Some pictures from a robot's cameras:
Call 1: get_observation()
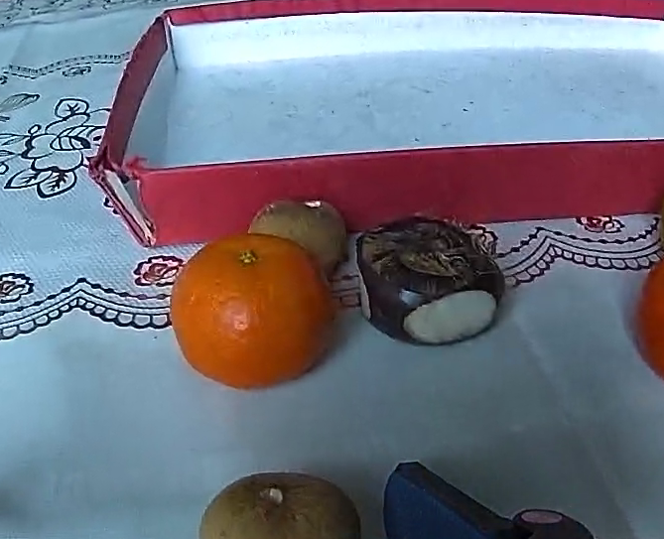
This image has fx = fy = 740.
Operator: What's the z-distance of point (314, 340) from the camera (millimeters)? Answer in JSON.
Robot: {"result_mm": 192}
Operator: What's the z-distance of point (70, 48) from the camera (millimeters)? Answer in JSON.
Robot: {"result_mm": 457}
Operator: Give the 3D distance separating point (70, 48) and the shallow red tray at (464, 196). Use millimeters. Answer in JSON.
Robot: {"result_mm": 322}
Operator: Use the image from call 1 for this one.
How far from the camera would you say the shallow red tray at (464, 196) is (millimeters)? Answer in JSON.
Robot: {"result_mm": 251}
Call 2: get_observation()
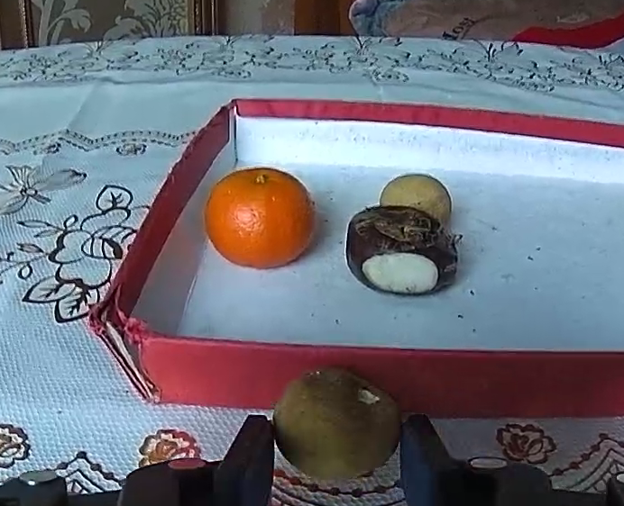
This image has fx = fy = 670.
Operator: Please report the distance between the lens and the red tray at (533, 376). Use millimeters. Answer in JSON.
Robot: {"result_mm": 185}
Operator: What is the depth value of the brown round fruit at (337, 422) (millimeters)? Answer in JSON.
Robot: {"result_mm": 146}
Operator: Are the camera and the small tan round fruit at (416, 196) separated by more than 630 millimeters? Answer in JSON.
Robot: {"result": false}
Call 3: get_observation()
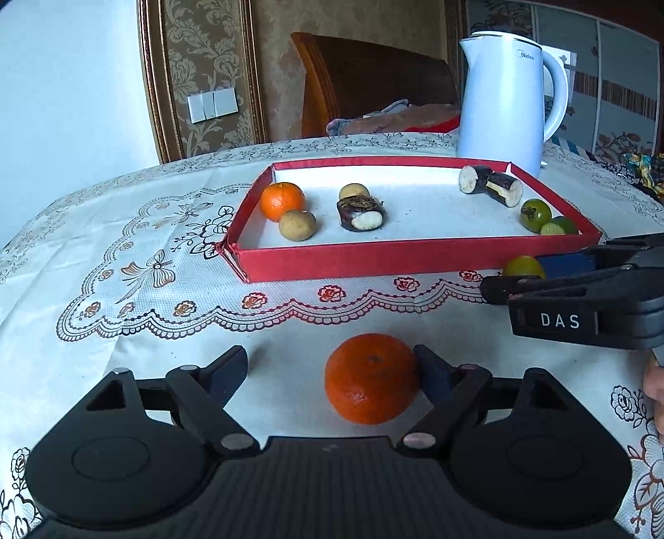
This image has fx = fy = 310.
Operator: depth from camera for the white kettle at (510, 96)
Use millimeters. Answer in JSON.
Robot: {"result_mm": 342}
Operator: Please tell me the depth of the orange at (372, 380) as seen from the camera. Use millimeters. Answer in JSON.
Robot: {"result_mm": 120}
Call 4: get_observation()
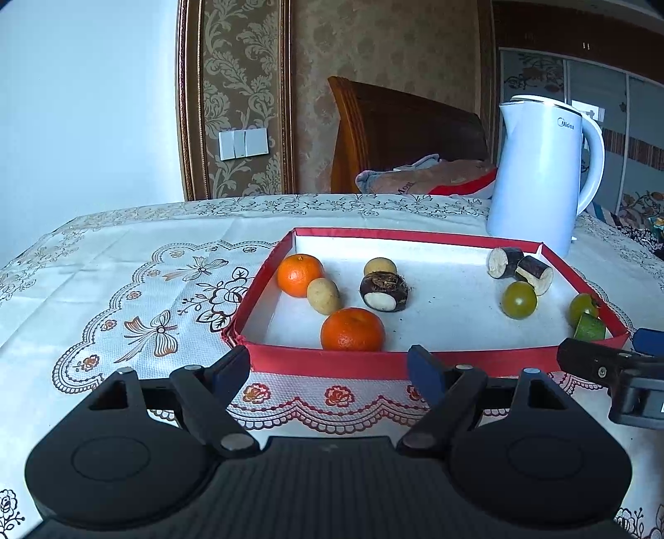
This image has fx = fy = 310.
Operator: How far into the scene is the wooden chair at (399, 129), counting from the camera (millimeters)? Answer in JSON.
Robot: {"result_mm": 1350}
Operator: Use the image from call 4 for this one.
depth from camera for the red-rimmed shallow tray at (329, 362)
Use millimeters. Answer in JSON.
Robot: {"result_mm": 186}
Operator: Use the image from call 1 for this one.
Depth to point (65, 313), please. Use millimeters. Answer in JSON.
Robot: {"result_mm": 221}
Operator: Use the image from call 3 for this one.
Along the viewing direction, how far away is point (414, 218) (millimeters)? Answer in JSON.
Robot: {"result_mm": 291}
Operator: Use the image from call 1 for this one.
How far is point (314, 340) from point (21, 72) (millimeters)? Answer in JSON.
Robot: {"result_mm": 330}
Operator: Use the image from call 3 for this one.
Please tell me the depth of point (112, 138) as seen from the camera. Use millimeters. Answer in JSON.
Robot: {"result_mm": 668}
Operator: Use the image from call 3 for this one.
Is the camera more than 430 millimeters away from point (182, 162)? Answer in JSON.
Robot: {"result": true}
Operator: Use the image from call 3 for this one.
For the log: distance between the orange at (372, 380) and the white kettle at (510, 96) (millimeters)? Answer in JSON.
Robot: {"result_mm": 453}
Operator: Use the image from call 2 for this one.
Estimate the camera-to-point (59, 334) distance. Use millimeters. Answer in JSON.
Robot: {"result_mm": 231}
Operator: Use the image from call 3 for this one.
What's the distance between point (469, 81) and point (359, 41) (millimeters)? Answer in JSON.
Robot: {"result_mm": 1214}
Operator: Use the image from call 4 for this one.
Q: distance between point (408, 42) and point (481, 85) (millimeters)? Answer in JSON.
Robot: {"result_mm": 1285}
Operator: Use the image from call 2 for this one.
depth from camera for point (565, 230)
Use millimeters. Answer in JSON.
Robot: {"result_mm": 303}
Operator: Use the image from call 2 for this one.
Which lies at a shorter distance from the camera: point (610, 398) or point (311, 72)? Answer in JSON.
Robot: {"result": "point (610, 398)"}
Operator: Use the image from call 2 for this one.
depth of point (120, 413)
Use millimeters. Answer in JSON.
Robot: {"result_mm": 200}
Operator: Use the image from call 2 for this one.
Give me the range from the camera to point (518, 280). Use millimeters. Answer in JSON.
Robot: {"result_mm": 267}
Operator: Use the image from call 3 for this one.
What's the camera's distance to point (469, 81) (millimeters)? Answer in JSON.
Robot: {"result_mm": 382}
